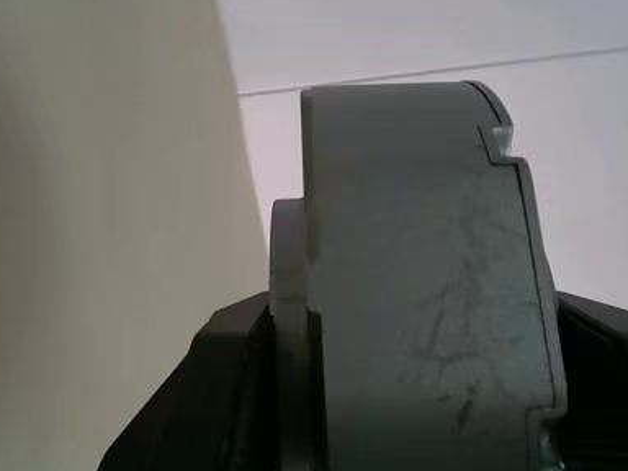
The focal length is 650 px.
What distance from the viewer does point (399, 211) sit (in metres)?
0.082

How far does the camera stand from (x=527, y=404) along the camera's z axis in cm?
7.2

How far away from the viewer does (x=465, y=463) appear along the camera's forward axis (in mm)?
71

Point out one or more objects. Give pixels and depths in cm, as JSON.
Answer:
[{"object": "thinner disc", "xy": [291, 368], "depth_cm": 8.3}]

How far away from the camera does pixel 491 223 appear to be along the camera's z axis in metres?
0.081

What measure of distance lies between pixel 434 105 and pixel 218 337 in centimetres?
4.7

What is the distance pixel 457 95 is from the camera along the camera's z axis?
96 mm

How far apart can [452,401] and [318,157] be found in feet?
0.120

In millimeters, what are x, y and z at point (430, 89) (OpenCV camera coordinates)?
(18, -23, 99)

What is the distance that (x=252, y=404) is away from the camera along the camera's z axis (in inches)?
2.93

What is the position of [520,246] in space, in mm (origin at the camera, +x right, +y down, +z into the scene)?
(26, 1, 80)

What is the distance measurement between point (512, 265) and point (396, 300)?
0.015 m

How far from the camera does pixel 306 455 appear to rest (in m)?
0.081

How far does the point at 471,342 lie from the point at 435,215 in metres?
0.017

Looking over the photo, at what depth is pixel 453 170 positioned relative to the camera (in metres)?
0.086
